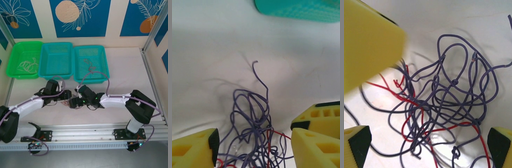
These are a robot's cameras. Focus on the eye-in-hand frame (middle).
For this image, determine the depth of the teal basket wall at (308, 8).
158 millimetres.
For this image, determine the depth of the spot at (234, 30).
159 millimetres.
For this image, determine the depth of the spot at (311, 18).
227 millimetres.
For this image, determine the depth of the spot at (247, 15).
172 millimetres.
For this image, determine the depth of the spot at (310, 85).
242 millimetres.
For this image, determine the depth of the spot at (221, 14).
151 millimetres.
